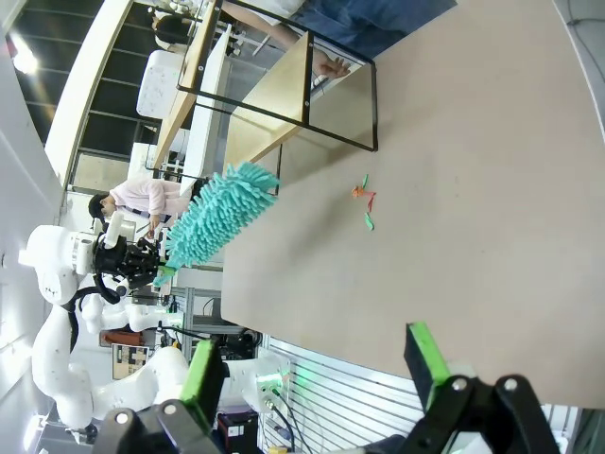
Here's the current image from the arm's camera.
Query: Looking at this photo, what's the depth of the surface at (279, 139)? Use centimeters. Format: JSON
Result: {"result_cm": 58.4}
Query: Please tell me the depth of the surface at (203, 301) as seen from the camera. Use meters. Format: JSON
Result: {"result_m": 3.071}
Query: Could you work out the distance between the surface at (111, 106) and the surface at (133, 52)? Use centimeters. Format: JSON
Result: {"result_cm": 113.3}
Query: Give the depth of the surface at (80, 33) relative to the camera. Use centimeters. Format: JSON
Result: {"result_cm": 446.7}
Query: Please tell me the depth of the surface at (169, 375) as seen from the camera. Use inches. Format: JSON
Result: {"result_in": 33.4}
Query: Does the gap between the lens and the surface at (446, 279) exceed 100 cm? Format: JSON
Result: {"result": false}
